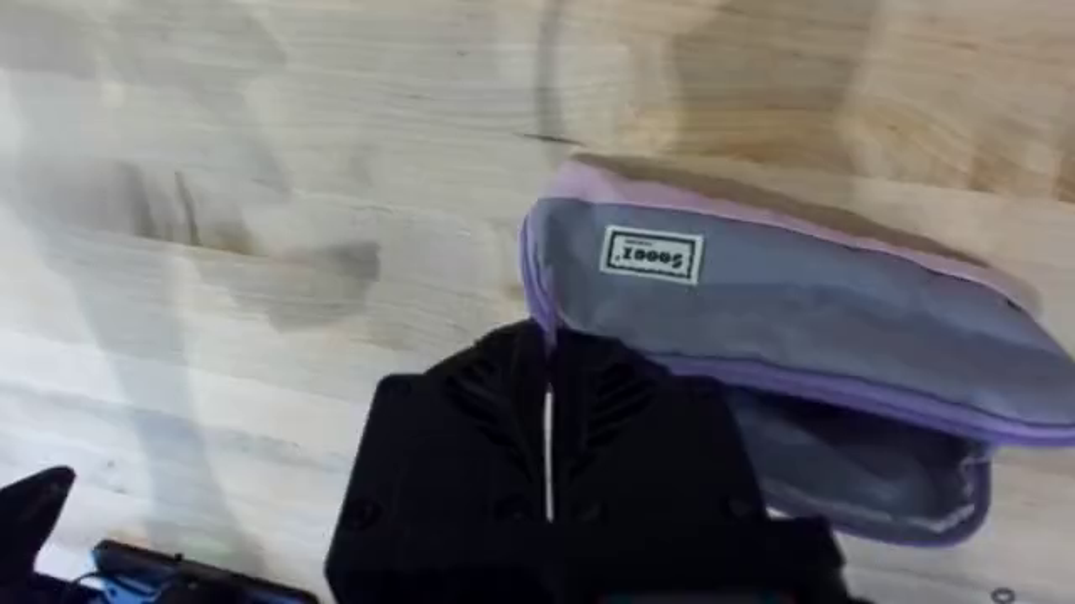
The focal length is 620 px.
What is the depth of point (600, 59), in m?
0.274
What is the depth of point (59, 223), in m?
0.382
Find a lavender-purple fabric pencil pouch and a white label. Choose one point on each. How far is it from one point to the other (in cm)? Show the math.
Lavender-purple fabric pencil pouch: at (891, 363), depth ≈ 22.3 cm
White label: at (659, 254), depth ≈ 24.4 cm
Offset in the image plane ≈ 9.0 cm
Depth offset = 24.4 − 22.3 = 2.1 cm
Distance = √(offset in the image plane² + depth offset²) = √(9.0² + 2.1²) = 9.2 cm
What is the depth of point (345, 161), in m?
0.322
